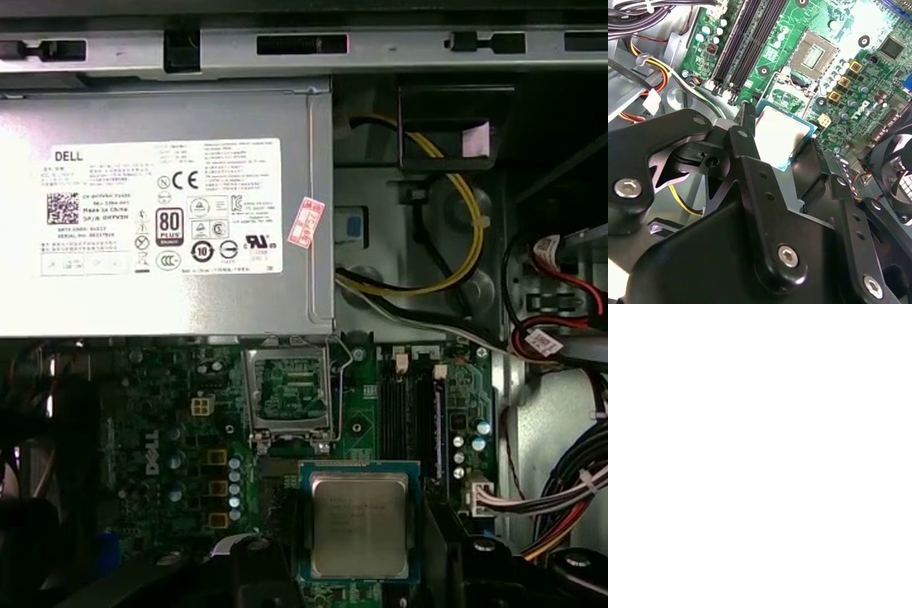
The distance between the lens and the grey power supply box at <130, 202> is 16.1 centimetres.
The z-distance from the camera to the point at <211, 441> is 29.8 centimetres.
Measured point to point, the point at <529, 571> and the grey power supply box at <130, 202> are 14.8 centimetres apart.
